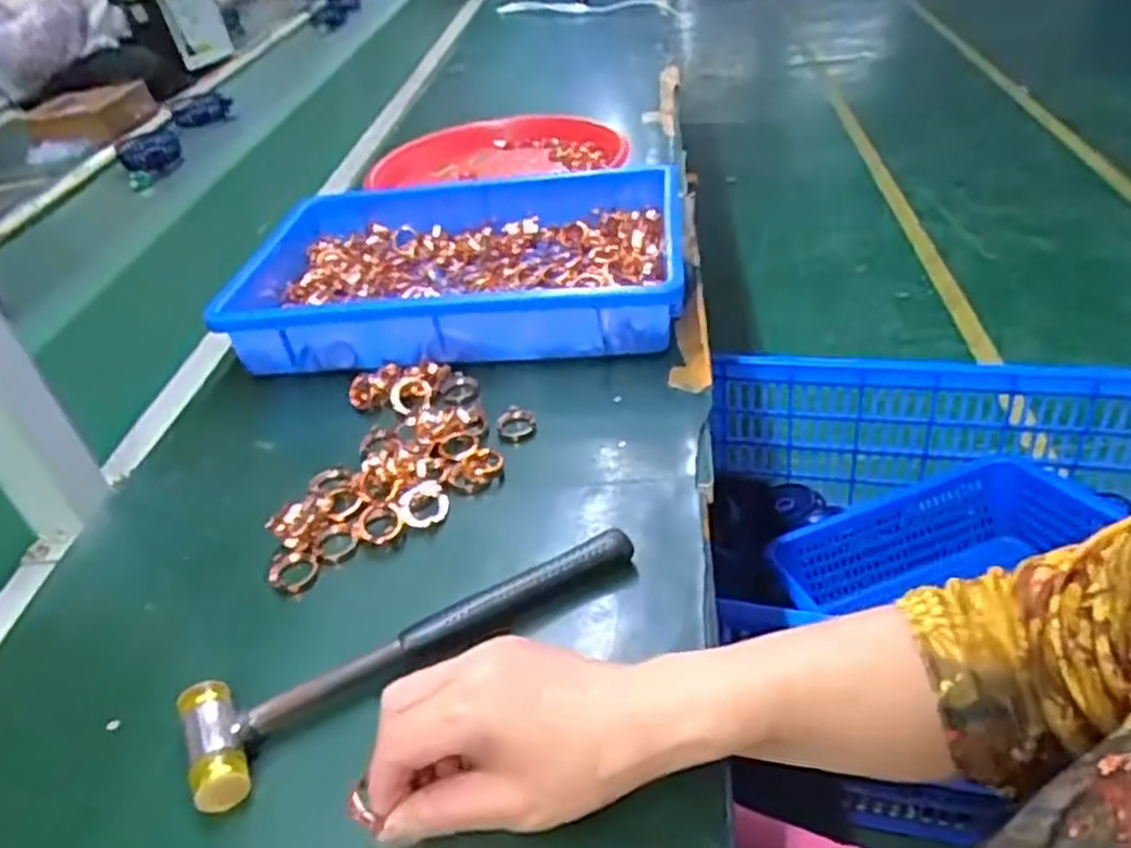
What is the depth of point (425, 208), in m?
0.671
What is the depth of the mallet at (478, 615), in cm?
42.7
